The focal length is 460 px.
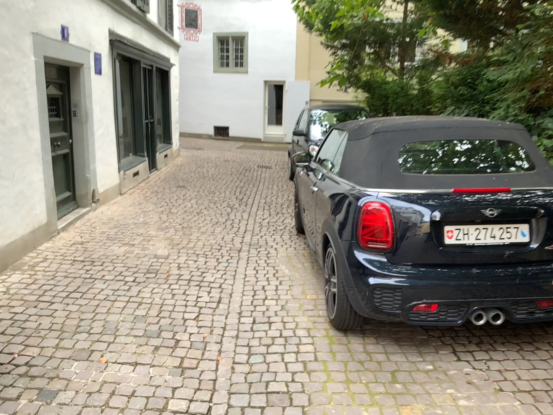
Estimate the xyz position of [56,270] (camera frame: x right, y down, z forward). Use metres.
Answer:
(-1.83, 0.53, 3.92)

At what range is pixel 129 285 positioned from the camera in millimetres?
3697

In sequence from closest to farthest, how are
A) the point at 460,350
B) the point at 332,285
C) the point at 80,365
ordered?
the point at 80,365, the point at 460,350, the point at 332,285

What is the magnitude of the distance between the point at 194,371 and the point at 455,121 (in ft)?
7.31

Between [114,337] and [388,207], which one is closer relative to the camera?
[388,207]

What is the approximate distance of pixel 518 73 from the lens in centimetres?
410

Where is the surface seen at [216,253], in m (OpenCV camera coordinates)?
(-0.56, 0.45, 4.64)

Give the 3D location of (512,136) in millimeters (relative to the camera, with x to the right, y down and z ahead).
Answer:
(1561, -465, 3006)

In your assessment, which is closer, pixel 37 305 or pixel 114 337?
pixel 114 337

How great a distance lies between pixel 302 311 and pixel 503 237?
1.46 m

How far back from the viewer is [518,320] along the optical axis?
9.27 ft

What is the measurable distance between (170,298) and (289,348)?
3.61ft

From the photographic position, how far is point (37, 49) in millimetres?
4703

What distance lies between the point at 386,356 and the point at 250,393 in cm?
89

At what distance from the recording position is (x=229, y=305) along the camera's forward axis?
3480 millimetres

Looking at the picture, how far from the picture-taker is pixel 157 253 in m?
4.54

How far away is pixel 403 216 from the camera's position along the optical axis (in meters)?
2.67

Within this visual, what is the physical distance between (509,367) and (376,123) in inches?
67.3

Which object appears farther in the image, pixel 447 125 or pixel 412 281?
pixel 447 125

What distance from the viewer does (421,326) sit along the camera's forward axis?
121 inches

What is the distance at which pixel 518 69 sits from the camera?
4.07m

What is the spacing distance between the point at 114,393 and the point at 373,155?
2154 mm

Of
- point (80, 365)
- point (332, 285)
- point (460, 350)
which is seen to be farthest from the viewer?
point (332, 285)
